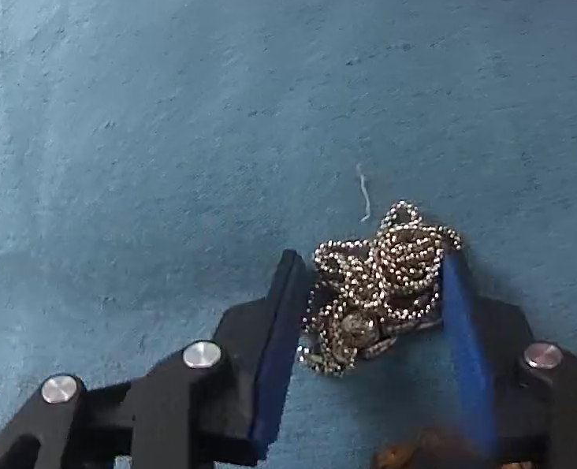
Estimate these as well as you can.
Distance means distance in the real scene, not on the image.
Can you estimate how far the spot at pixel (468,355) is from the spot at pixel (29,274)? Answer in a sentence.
As the crow flies, the spot at pixel (29,274) to the spot at pixel (468,355) is 12cm.

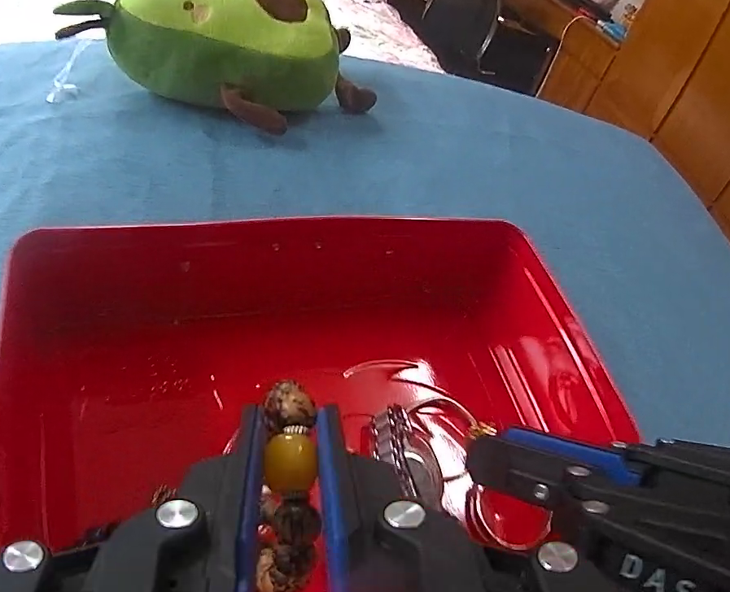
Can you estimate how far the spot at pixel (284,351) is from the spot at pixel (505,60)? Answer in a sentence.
As the crow flies, the spot at pixel (505,60) to the spot at pixel (284,351) is 211cm.

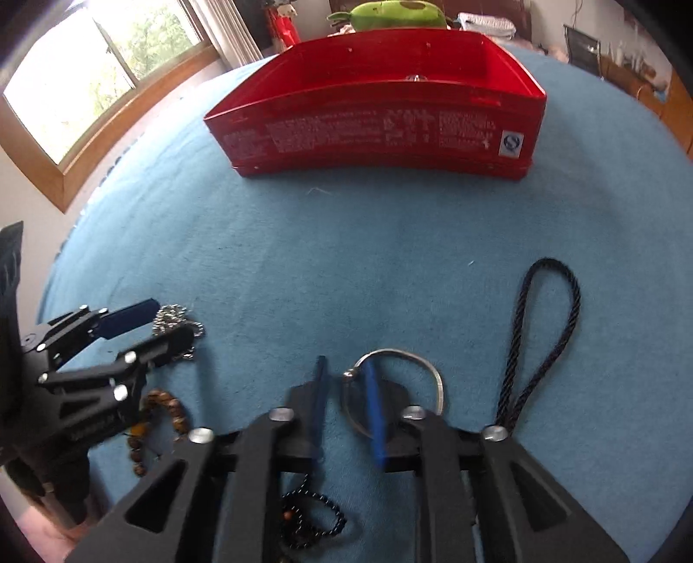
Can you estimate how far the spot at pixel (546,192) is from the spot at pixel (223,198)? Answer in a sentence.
As the crow flies, the spot at pixel (223,198) to the spot at pixel (546,192) is 25cm.

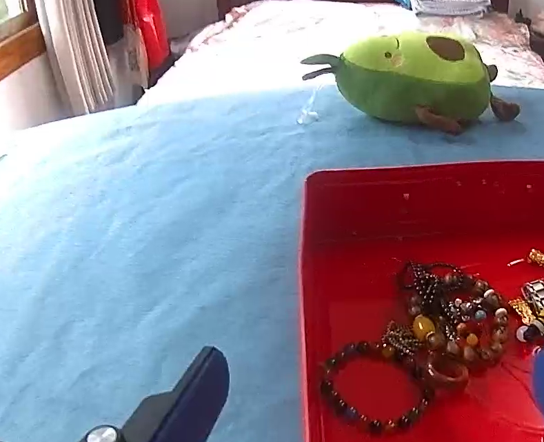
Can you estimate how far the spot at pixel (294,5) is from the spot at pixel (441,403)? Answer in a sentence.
As the crow flies, the spot at pixel (441,403) to the spot at pixel (294,5) is 235cm.

